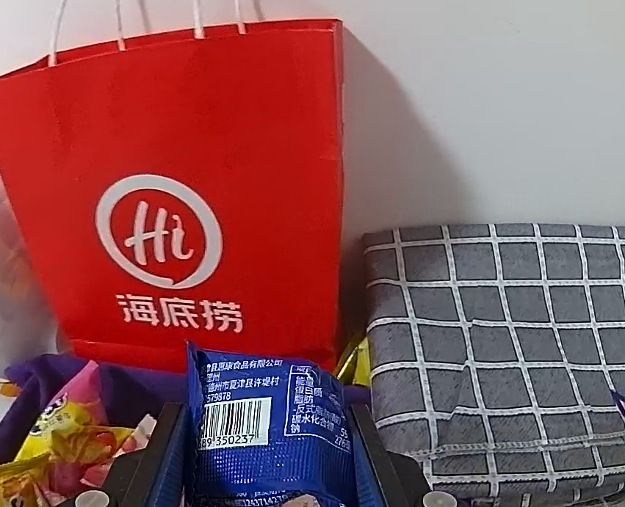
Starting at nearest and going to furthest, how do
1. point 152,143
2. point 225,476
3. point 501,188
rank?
point 225,476 → point 152,143 → point 501,188

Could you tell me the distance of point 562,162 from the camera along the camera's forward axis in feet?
1.14

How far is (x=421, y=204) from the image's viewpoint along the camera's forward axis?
38.4cm

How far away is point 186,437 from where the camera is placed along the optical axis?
3.94 inches

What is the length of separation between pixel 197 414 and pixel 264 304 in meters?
0.20

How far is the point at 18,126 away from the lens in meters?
0.23

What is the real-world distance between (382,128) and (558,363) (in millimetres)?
228

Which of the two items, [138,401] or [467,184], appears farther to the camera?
[467,184]

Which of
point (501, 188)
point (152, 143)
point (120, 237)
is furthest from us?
point (501, 188)

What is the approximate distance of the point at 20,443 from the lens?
27.5 centimetres

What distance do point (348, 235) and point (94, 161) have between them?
22.9 cm

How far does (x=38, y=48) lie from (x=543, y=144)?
42.8cm

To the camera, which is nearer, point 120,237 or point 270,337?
point 120,237

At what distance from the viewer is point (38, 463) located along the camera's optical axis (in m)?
0.22

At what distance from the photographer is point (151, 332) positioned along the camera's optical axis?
32.4 centimetres

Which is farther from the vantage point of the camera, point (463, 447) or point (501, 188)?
point (501, 188)

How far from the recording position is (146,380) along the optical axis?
1.073 ft

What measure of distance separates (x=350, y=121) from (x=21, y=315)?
319 millimetres

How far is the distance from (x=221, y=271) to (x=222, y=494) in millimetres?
205

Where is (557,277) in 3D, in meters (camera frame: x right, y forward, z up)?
(0.215, 0.354, -0.016)

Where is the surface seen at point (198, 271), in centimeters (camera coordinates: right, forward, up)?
(-7.3, 28.5, -1.1)

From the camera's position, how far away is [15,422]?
0.922 ft

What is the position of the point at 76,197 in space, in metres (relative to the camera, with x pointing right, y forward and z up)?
(-0.149, 0.260, 0.039)
